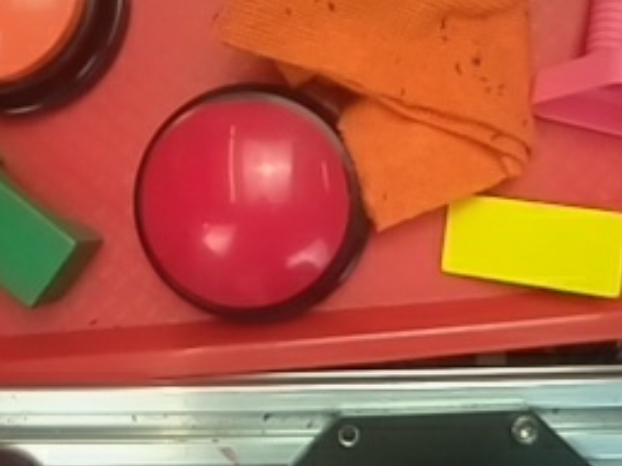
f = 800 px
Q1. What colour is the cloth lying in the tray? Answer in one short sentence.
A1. The cloth is orange.

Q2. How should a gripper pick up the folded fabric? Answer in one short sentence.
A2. Pinch a raised fold or loose edge of the fabric and lift it gently.

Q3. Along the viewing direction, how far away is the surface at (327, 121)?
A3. Maybe 27.5 cm.

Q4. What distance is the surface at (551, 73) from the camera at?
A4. Maybe 27.9 cm.

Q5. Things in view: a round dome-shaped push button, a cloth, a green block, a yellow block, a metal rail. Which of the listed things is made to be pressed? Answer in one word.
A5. Button

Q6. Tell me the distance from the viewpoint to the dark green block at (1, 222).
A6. It's roughly 27.3 cm from the lens.

